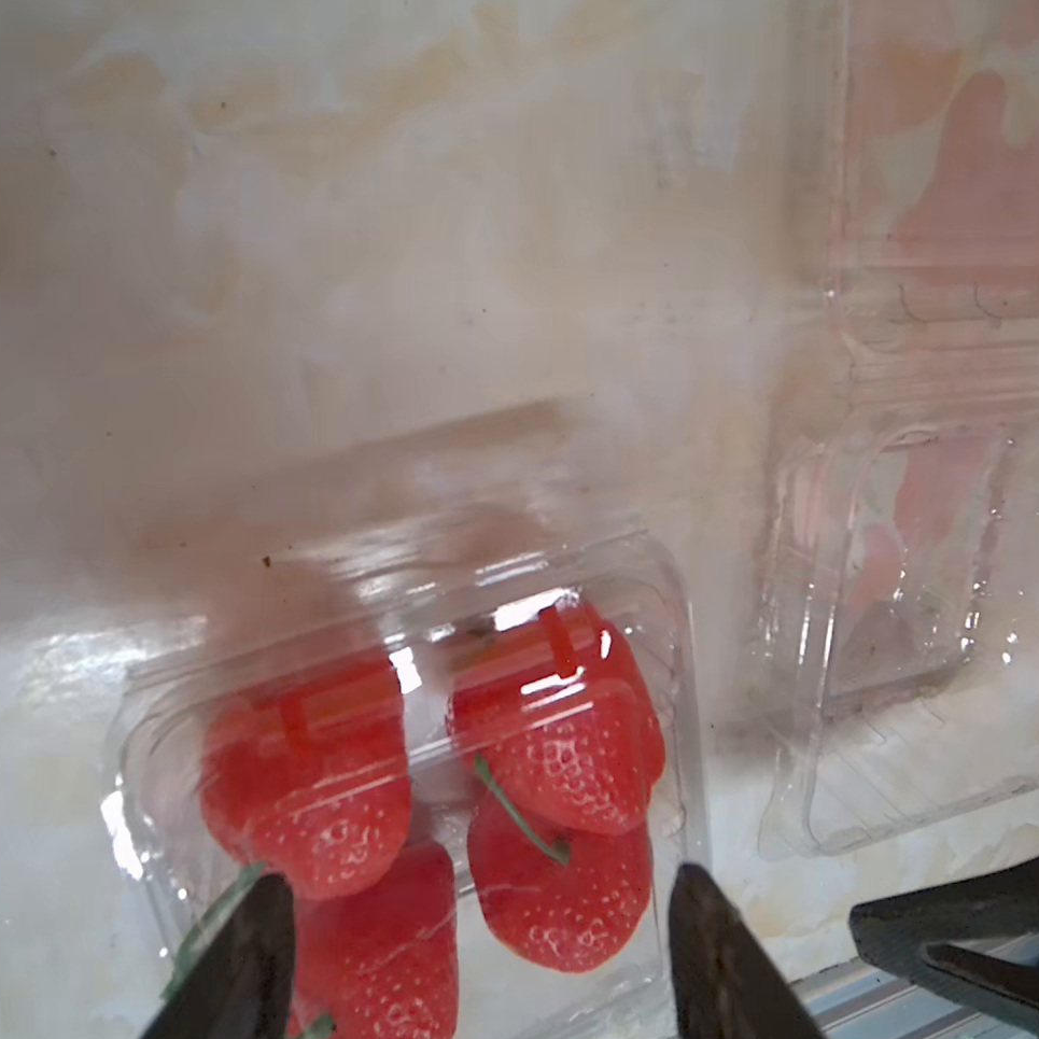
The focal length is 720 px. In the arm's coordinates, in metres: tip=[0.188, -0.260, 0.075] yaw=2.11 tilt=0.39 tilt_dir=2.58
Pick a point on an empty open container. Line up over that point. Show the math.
Empty open container: pixel (951, 644)
Going straight down, the gripper lands at: (405, 749)
Error right in the image ≈ 0.173 m
Error up in the image ≈ -0.025 m (measured parallel to the ground, though from here the point appears above the landing spot)
Image right, in the arm's axes = (cos(yaw), sin(yaw)) = (cos(2.11), sin(2.11)) = (-0.513, 0.858)
Image up, in the arm's axes = (-sin(yaw), cos(yaw)) = (-0.858, -0.513)
Move = error right × image right + error up × image up = 0.173 × (-0.513, 0.858) + (-0.025) × (-0.858, -0.513) = (-0.067, 0.161) m
New position = tip + move = (0.188, -0.260) + (-0.067, 0.161) = (0.121, -0.099) m
Length of the move = √((-0.067)² + 0.161²) = 0.174 m
Lined up to begin with (within 0.02 m)? 0.174 ≥ 0.02, so no
